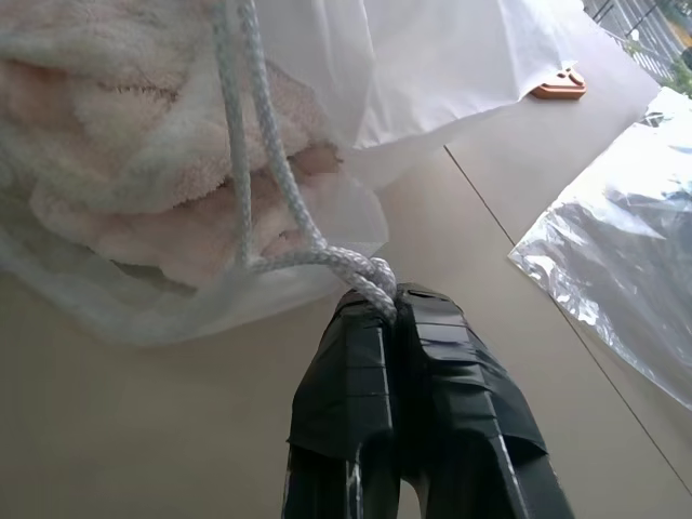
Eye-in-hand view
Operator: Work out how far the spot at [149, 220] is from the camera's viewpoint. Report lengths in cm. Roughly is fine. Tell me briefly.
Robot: The spot at [149, 220] sits 14cm from the camera.
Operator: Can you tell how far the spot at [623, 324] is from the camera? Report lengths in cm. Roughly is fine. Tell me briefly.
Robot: The spot at [623, 324] sits 24cm from the camera.
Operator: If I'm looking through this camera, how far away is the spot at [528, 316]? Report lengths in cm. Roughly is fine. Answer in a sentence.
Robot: From the viewpoint of this photo, the spot at [528, 316] is 22cm away.
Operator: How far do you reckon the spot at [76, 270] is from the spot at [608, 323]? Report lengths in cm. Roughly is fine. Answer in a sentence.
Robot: The distance separating the spot at [76, 270] and the spot at [608, 323] is roughly 26cm.
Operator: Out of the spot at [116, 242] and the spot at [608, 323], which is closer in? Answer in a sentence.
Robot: Comparing how far the spot at [116, 242] and the spot at [608, 323] are from the camera, the nearer is the spot at [116, 242].
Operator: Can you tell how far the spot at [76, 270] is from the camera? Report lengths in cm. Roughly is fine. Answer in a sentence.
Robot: By my estimate, the spot at [76, 270] is 15cm from the camera.
